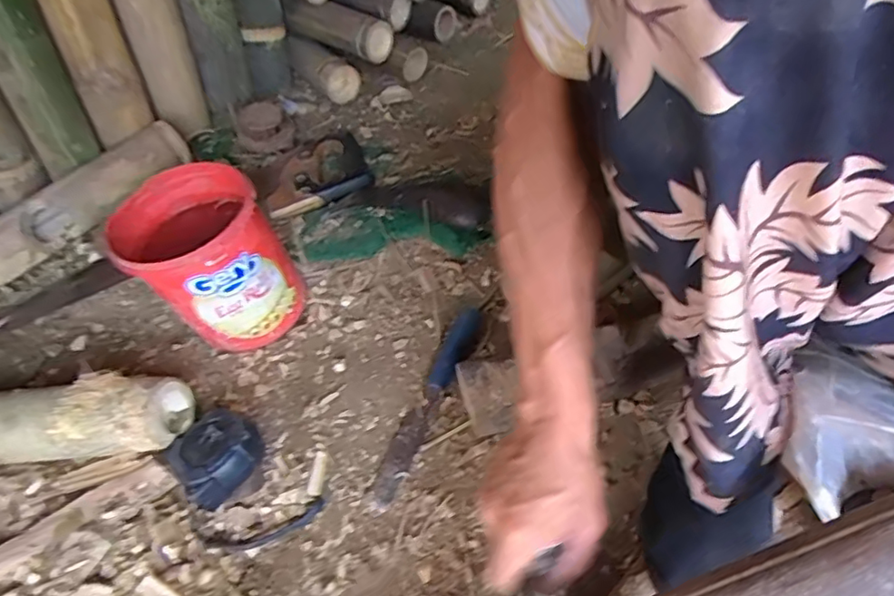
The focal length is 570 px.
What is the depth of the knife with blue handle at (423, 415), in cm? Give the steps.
Opposite edges: (478, 308), (374, 499)
True size ≈ 22.3 cm
Size in the image = √((478 − 374)² + (499 − 308)²) = 217 px
Distance = focal length × true size / size in the image = 570 × 22.3 / 217 = 58.6 cm
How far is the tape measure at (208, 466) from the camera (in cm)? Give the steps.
Opposite edges: (184, 494), (257, 426)
True size ≈ 9.6 cm
Size in the image = √((257 − 184)² + (494 − 426)²) = 100 px
Distance = focal length × true size / size in the image = 570 × 9.6 / 100 = 54.7 cm
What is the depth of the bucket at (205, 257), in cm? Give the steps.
Opposite edges: (143, 183), (289, 330)
True size ≈ 22.6 cm
Size in the image = √((289 − 143)² + (330 − 183)²) = 207 px
Distance = focal length × true size / size in the image = 570 × 22.6 / 207 = 62.2 cm
